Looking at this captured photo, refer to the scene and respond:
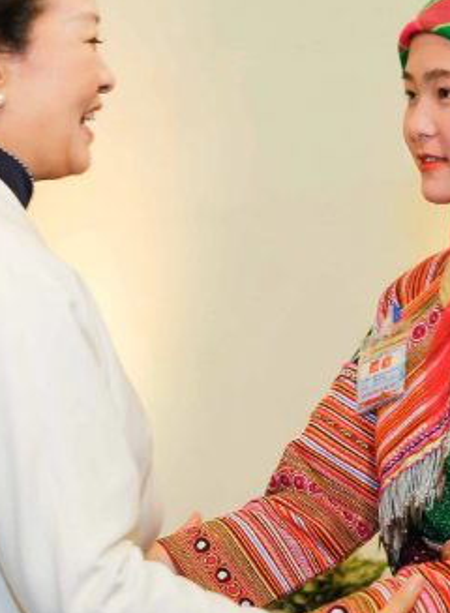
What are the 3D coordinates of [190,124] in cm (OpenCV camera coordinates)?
(-11, -58, 438)

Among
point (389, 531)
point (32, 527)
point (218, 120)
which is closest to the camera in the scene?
point (32, 527)

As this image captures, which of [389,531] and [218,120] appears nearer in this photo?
[389,531]

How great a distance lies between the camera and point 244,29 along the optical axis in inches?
172

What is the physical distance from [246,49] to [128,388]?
312cm

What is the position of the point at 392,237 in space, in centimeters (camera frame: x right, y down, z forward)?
(54, -22, 440)

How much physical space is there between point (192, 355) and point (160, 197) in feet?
1.69

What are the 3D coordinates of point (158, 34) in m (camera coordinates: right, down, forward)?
(-0.21, -0.87, 4.37)

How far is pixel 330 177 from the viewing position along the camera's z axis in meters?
4.37

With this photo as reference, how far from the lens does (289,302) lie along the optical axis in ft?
14.4

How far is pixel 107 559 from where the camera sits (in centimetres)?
124

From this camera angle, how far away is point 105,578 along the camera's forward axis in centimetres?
124

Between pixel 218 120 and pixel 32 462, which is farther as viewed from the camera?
pixel 218 120

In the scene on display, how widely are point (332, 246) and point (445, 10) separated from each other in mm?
2651

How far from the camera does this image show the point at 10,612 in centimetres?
129

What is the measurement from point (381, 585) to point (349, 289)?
284 centimetres

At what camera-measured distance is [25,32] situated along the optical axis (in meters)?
1.43

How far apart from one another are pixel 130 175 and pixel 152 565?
3153mm

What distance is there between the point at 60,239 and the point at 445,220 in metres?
1.24

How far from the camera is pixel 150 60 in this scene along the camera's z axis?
4379mm

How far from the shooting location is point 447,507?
1.68 meters

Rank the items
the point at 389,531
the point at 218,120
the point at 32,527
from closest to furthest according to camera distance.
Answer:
1. the point at 32,527
2. the point at 389,531
3. the point at 218,120

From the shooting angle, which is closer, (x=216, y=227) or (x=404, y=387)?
(x=404, y=387)
